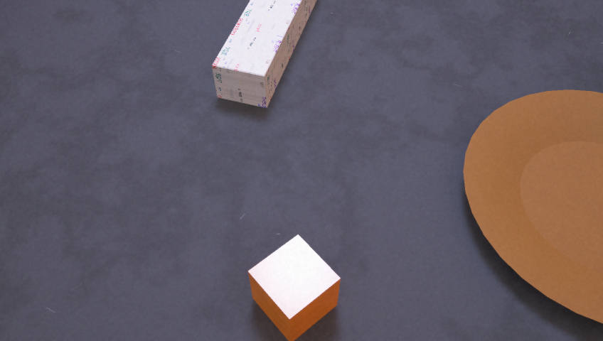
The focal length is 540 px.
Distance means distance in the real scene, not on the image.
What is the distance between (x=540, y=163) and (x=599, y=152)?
51mm

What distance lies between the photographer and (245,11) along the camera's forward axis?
19.25 inches

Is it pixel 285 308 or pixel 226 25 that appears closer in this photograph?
pixel 285 308

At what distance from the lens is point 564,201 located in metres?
0.405

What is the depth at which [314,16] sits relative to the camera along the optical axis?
1.792 ft

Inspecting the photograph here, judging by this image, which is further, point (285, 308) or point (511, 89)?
point (511, 89)

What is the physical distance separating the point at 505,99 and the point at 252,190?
0.779 ft

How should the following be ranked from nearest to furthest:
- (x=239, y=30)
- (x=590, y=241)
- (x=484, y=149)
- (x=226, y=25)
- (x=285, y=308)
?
1. (x=285, y=308)
2. (x=590, y=241)
3. (x=484, y=149)
4. (x=239, y=30)
5. (x=226, y=25)

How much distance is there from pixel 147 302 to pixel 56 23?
1.078 feet

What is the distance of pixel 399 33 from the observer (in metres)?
0.530

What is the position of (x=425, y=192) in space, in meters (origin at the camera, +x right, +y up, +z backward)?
(0.095, -0.017, -0.415)

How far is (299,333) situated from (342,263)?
6.1 centimetres

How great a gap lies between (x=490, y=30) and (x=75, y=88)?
1.303ft

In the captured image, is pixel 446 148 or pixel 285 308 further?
pixel 446 148

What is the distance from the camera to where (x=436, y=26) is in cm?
53.6

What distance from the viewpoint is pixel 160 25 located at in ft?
1.766

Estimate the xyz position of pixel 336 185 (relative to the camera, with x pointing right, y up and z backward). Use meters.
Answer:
(0.027, -0.011, -0.419)

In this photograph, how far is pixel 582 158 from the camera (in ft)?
1.410

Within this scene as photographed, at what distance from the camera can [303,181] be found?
1.382 ft

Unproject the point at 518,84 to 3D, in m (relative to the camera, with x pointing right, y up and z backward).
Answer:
(0.196, 0.078, -0.487)

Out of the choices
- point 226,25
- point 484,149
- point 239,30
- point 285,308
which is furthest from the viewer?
point 226,25

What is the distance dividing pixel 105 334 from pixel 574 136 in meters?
0.385

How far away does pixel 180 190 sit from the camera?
1.365ft
